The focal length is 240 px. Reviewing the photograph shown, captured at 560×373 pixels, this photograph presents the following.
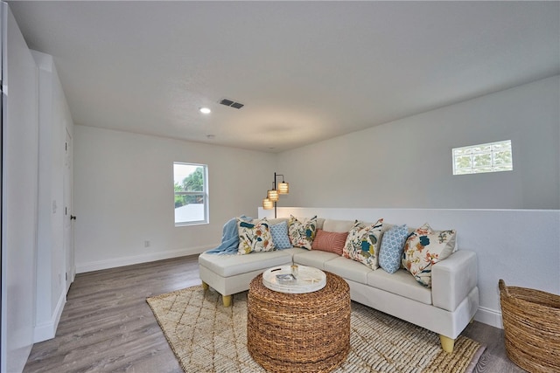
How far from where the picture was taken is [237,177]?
5.86m

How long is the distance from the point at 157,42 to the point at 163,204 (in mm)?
3537

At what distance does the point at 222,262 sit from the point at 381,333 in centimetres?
172

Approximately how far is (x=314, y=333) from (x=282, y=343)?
0.23 m

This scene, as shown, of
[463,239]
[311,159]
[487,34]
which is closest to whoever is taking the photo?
[487,34]

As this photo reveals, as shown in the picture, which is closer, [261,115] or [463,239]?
[463,239]

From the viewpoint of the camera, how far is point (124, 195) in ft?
14.3

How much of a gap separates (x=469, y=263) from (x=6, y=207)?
3.45 m

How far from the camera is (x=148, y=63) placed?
2.18 m

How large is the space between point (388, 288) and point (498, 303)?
3.44 feet

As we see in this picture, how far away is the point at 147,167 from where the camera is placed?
4.62 meters

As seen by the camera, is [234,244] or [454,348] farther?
[234,244]

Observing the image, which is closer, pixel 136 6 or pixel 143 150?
pixel 136 6

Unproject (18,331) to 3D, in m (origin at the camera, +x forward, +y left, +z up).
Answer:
(1.58, 1.75, -0.97)

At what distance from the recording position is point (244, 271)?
8.85 feet

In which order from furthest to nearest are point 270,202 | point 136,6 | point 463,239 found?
point 270,202 → point 463,239 → point 136,6

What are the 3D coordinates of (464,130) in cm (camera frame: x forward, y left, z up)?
(319, -248, 76)

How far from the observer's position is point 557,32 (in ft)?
6.08

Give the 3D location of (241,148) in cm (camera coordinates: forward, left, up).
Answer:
(590, 97, 94)

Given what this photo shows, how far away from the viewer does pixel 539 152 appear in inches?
104

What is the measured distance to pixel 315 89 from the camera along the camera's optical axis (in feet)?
9.02

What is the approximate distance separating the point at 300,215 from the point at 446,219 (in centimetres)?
208

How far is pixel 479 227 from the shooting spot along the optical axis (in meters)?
2.32
